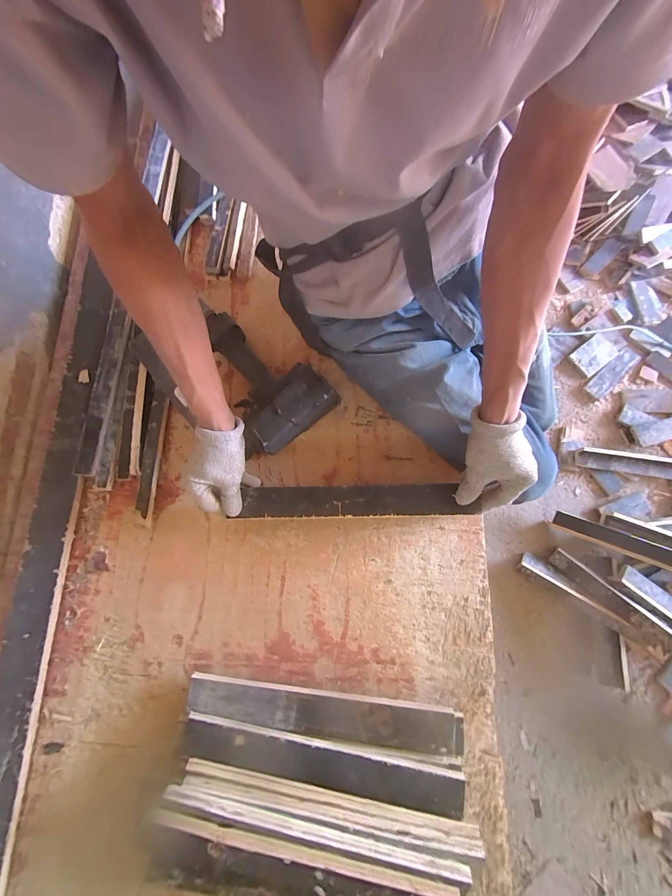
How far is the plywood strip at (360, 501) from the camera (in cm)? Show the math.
Endpoints: (243, 501), (482, 500)
True size ≈ 35.4 cm
Apparent size = √((482 - 243)² + (501 - 500)²) = 239 px
Focal length ≈ 320 px
Depth = focal length · true size / apparent size = 320 · 35.4 / 239 = 47.4 cm
